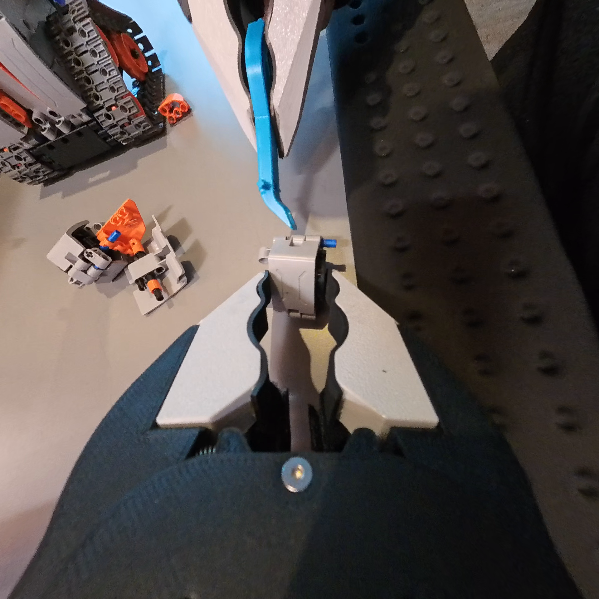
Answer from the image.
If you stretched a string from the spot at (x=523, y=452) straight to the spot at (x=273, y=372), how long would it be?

About 119 mm

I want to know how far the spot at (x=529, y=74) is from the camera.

About 140 mm

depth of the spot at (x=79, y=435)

About 172 mm

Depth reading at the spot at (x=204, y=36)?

About 121 mm

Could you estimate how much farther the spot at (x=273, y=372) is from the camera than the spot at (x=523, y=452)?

About 54 mm

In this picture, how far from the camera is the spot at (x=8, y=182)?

About 289 mm

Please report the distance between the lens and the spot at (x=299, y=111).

About 134 mm

